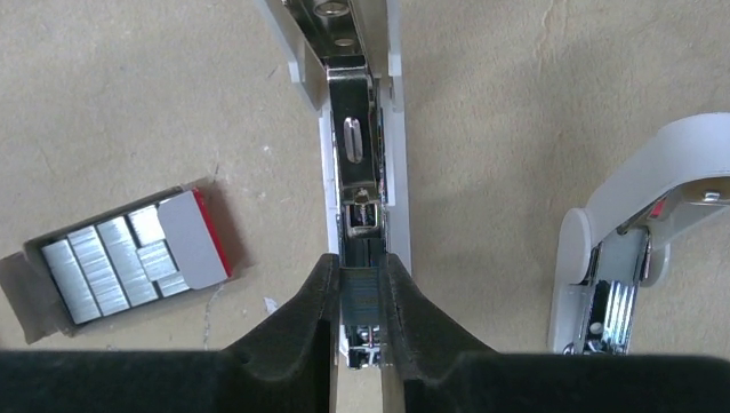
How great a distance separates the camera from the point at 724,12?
0.166m

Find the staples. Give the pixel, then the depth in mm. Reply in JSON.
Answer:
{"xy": [105, 263], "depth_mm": 189}

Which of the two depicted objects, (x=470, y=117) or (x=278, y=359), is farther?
(x=470, y=117)

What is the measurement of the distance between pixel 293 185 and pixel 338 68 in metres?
0.065

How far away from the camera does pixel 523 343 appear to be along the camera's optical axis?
0.623ft

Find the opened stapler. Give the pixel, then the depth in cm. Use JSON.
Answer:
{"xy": [363, 137], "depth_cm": 14.2}

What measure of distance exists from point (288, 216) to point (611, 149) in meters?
0.120

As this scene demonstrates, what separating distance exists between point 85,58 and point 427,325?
0.168 metres

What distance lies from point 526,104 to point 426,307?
0.104 metres

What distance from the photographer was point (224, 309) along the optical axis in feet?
0.644

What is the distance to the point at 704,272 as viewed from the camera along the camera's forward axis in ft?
0.592

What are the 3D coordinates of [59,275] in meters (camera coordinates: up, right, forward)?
(-0.027, -0.118, 0.190)

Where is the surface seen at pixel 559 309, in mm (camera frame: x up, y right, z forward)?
(-37, 71, 180)

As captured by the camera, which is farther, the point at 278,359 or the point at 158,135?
the point at 158,135

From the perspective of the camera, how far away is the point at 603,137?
0.176m

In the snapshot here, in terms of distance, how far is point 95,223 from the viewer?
0.186m

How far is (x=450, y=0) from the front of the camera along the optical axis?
0.172 m

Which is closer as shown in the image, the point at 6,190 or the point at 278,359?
the point at 278,359

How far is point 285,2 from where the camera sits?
100mm
